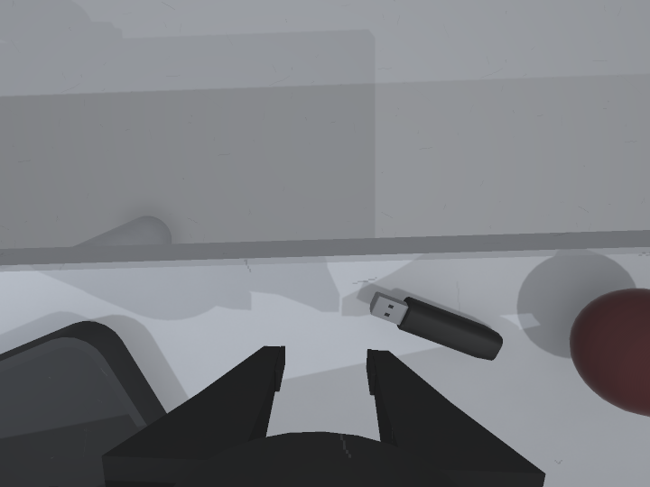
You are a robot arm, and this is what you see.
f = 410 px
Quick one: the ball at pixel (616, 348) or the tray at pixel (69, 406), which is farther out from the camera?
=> tray
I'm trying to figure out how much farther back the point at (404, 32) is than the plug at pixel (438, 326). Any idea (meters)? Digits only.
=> 0.58
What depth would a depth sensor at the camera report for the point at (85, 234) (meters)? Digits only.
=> 0.84
